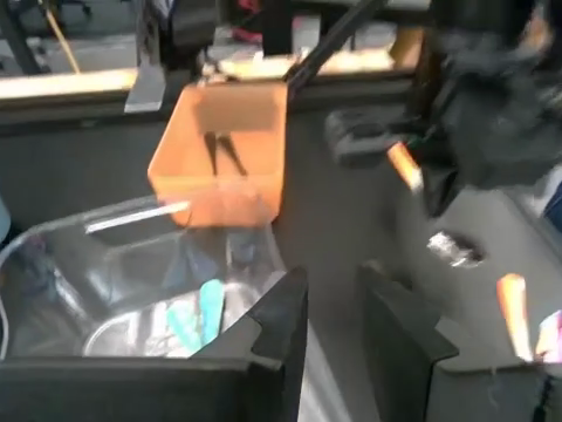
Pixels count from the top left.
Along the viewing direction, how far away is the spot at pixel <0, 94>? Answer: The distance from the camera to the spot at pixel <0, 94> is 60.6 centimetres.
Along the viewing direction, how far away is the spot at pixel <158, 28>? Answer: The distance from the camera to the spot at pixel <158, 28> is 47.6 centimetres.
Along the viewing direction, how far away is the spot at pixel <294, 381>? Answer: The distance from the camera to the spot at pixel <294, 381> is 7.0 centimetres.
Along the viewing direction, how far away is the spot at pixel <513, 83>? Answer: The distance from the camera to the spot at pixel <513, 83> is 21.2 centimetres.
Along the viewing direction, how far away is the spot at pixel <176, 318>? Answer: The distance from the camera to the spot at pixel <176, 318> is 32.5 centimetres.
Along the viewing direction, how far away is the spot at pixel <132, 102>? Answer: The distance from the camera to the spot at pixel <132, 102> is 55.9 centimetres.
